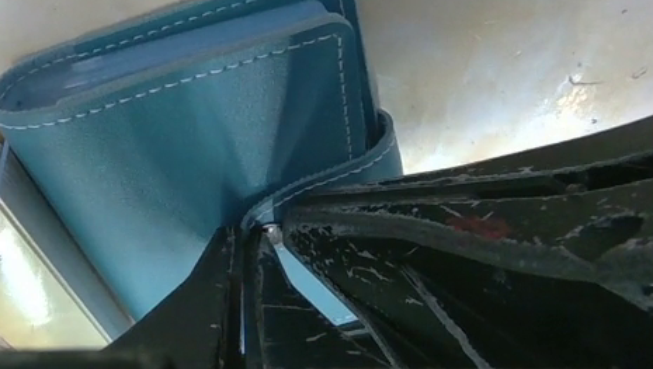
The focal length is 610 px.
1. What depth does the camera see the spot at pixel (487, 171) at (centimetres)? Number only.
10.8
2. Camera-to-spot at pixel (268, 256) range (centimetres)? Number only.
12.3
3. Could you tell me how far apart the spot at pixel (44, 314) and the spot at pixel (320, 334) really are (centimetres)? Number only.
8.2
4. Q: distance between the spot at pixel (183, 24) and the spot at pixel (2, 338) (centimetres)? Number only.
8.7
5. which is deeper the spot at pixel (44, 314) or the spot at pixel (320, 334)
spot at pixel (44, 314)
